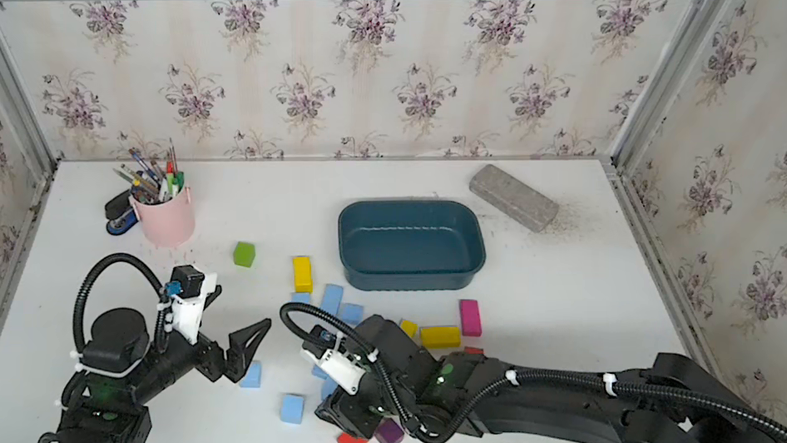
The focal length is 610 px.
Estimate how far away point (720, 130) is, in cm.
100.2
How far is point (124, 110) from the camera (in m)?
1.163
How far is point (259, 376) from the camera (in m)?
0.925
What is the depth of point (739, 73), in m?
0.965
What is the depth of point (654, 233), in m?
1.171
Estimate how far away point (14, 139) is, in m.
1.156
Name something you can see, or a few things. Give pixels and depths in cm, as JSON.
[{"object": "grey stone brick", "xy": [513, 196], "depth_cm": 113.7}, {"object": "yellow upright block", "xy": [301, 267], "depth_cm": 105.0}, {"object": "black stapler", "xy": [121, 213], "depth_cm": 109.1}, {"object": "pink pen cup", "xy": [170, 223], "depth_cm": 103.3}, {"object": "teal plastic bin", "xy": [385, 244], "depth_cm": 110.0}]
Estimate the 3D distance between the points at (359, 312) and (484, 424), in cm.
41.9
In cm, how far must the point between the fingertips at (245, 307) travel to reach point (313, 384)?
19.0
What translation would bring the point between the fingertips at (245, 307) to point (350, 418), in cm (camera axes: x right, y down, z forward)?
13.9, 13.1, -5.5
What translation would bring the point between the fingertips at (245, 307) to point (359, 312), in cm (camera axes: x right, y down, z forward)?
16.7, 3.6, 18.9
